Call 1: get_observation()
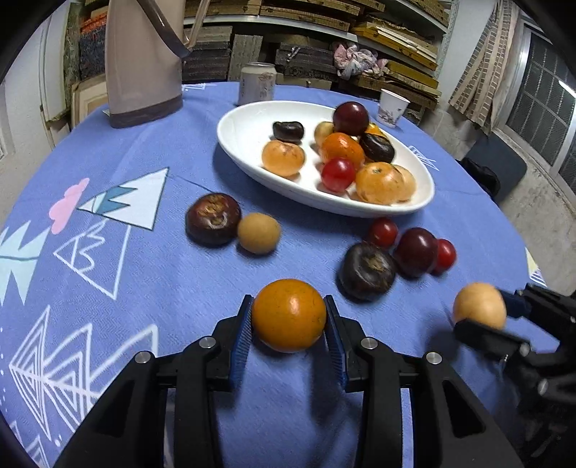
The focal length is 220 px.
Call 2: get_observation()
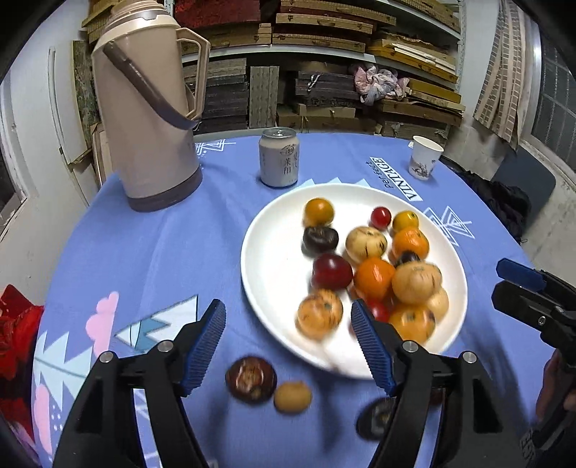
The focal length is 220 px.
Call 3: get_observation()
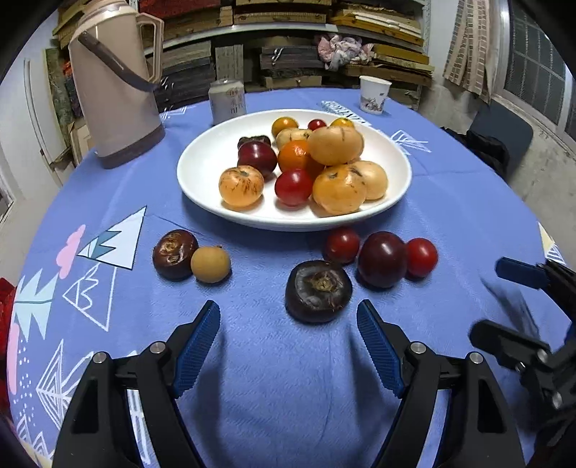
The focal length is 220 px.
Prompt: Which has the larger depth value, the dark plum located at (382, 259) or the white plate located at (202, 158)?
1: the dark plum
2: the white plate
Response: 2

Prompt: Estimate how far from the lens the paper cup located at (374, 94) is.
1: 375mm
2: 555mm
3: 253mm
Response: 1

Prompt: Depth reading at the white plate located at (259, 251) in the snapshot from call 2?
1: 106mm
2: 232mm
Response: 2

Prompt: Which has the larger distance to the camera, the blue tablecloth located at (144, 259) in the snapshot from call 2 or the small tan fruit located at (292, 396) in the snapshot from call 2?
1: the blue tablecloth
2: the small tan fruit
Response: 1

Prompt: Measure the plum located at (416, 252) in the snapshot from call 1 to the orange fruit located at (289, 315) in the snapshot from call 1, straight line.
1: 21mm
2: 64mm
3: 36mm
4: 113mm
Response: 4

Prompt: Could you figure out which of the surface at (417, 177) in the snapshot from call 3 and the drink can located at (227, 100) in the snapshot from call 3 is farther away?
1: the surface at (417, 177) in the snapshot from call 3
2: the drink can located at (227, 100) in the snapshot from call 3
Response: 2

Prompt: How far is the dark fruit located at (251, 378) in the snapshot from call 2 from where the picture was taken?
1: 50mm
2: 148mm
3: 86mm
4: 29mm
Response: 2

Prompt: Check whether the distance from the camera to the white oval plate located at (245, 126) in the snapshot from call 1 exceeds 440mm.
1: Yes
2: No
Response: 2

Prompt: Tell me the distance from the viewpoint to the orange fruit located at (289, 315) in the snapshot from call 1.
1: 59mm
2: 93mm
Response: 2

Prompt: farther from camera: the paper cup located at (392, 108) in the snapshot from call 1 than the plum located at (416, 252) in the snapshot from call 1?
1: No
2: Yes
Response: 2

